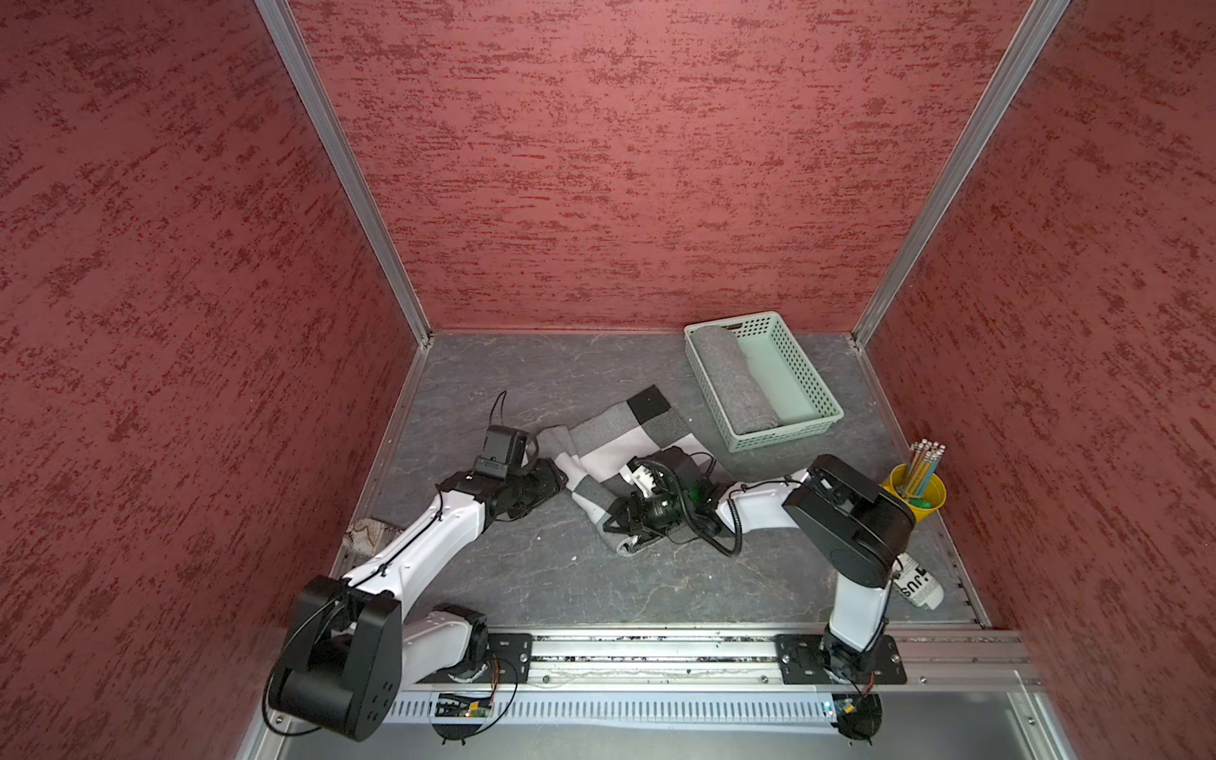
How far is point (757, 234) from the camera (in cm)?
102.8
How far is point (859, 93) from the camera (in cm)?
81.1
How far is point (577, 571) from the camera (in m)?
0.850
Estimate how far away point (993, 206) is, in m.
0.838
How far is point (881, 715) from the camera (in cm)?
71.8
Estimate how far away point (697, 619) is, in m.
0.801
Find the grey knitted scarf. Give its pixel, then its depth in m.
(721, 350), 1.088 m
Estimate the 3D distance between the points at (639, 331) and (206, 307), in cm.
88.2
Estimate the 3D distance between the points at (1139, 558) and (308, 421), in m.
1.262
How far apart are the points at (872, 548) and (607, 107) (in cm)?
80.1
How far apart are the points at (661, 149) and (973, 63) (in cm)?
54.0
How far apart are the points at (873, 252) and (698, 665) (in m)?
0.952
